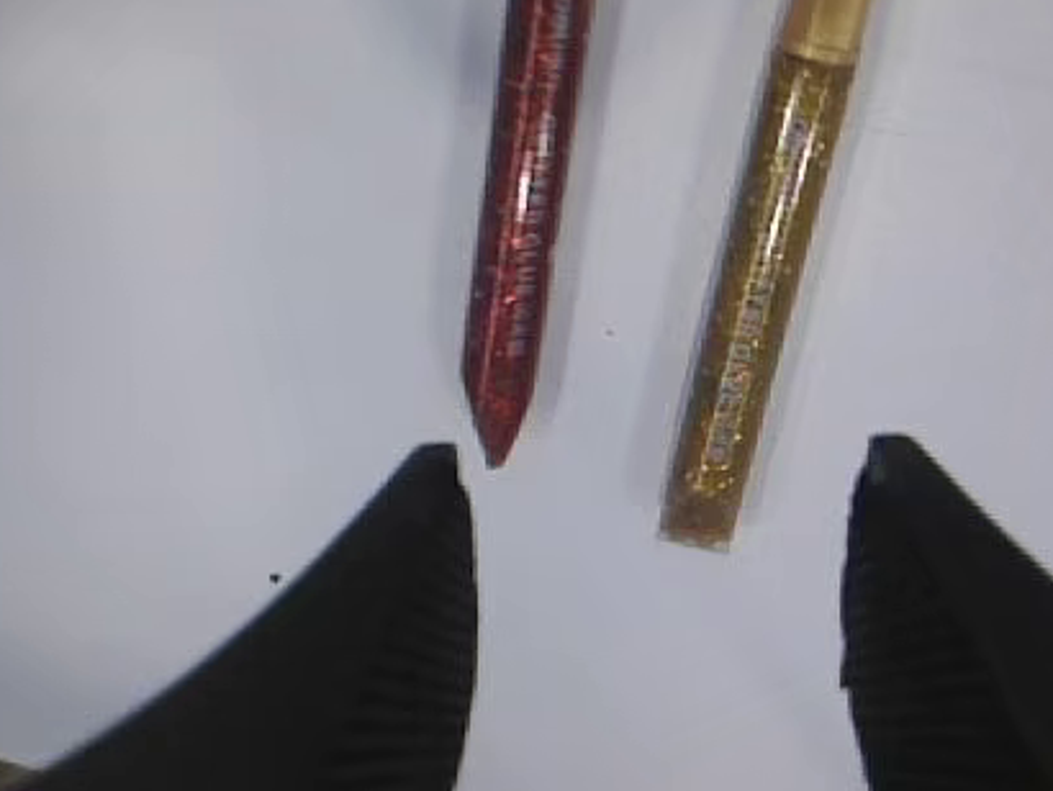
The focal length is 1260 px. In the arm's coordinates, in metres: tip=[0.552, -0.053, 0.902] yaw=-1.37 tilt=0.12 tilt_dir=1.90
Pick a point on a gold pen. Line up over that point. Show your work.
Gold pen: at (782, 206)
Going straight down, the gripper lands at: (717, 92)
Error right in the picture ≈ 0.011 m
Error up in the picture ≈ -0.015 m
Picture right, in the arm's axes = (cos(yaw), sin(yaw)) = (cos(-1.37), sin(-1.37)) = (0.199, -0.980)
Picture up, in the arm's axes = (-sin(yaw), cos(yaw)) = (0.980, 0.199)
Move = error right × picture right + error up × picture up = 0.011 × (0.199, -0.980) + (-0.015) × (0.980, 0.199) = (-0.013, -0.014) m
Goal = tip + move = (0.552, -0.053) + (-0.013, -0.014) = (0.539, -0.067) m
Distance to move = √((-0.013)² + (-0.014)²) = 0.019 m
Lined up before the move (within 0.02 m)? 0.019 < 0.02, so yes
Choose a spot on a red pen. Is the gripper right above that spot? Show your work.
Red pen: at (535, 242)
Going straight down, the gripper lands at: (717, 92)
Error right in the picture ≈ -0.031 m
Error up in the picture ≈ -0.023 m
Picture right, in the arm's axes = (cos(yaw), sin(yaw)) = (cos(-1.37), sin(-1.37)) = (0.199, -0.980)
Picture up, in the arm's axes = (-sin(yaw), cos(yaw)) = (0.980, 0.199)
Move = error right × picture right + error up × picture up = -0.031 × (0.199, -0.980) + (-0.023) × (0.980, 0.199) = (-0.029, 0.026) m
Goal = tip + move = (0.552, -0.053) + (-0.029, 0.026) = (0.523, -0.027) m
Distance to move = √((-0.029)² + 0.026²) = 0.039 m
Lined up (within 0.02 m)? 0.039 ≥ 0.02, so no
